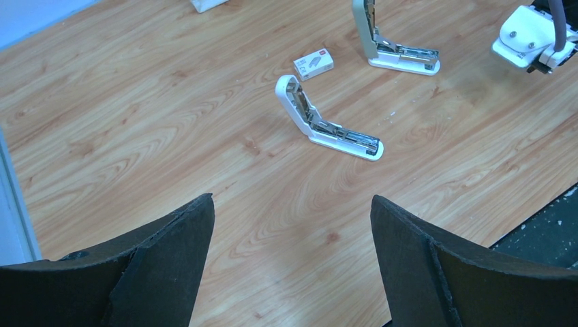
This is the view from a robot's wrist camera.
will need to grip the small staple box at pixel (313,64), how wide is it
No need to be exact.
around 3 centimetres
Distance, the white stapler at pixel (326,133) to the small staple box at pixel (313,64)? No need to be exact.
around 12 centimetres
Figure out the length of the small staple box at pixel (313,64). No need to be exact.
around 6 centimetres
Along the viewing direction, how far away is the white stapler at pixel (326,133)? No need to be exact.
around 39 centimetres
